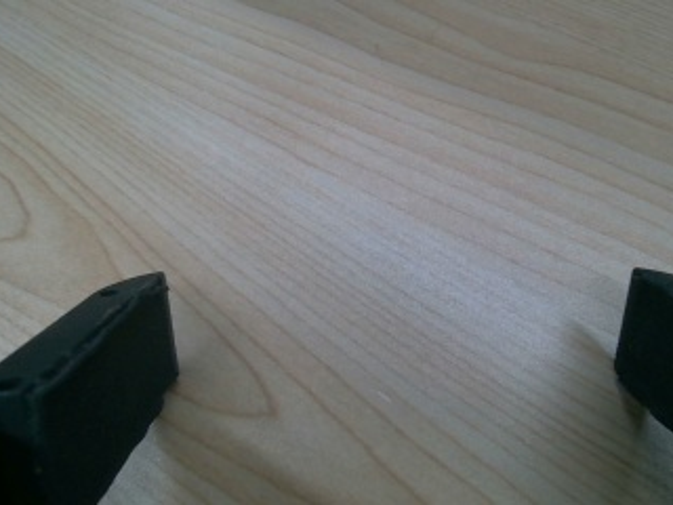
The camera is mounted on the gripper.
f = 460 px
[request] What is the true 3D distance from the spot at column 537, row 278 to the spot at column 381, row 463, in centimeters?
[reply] roughly 5.5 centimeters
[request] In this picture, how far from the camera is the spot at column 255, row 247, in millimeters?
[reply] roughly 111 millimeters
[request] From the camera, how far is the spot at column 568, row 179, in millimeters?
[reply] roughly 117 millimeters
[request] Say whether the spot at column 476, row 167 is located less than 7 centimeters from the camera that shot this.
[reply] no
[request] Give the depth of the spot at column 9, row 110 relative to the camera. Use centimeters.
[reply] roughly 13.3 centimeters
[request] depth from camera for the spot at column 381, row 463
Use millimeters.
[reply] roughly 89 millimeters
